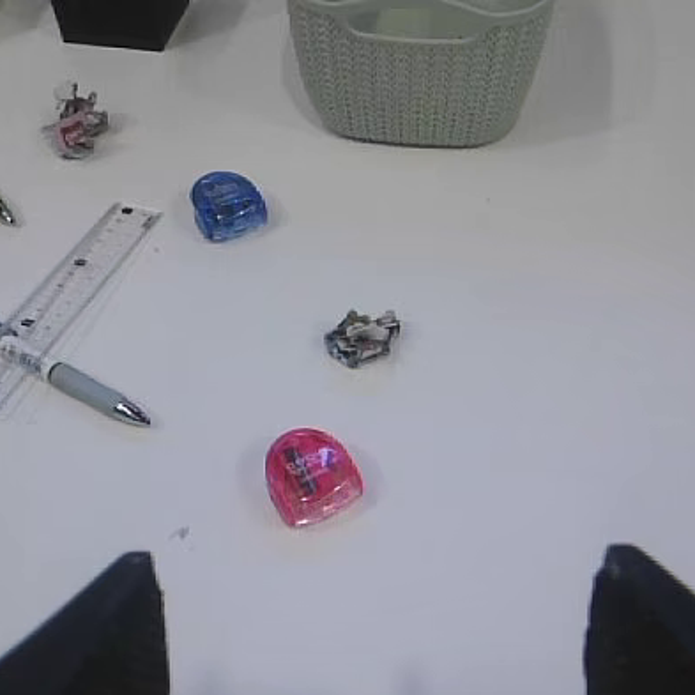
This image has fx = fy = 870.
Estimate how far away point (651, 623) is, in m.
0.096
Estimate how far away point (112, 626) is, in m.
0.096
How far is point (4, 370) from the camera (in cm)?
41.7
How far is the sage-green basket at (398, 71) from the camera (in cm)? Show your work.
Real size ≈ 13.2 cm
Opposite edges: (301, 73), (533, 73)
Size in the image = 533 - 301 = 232 px
Distance from the camera = focal length · real size / size in the image = 870 · 13.2 / 232 = 49.5 cm
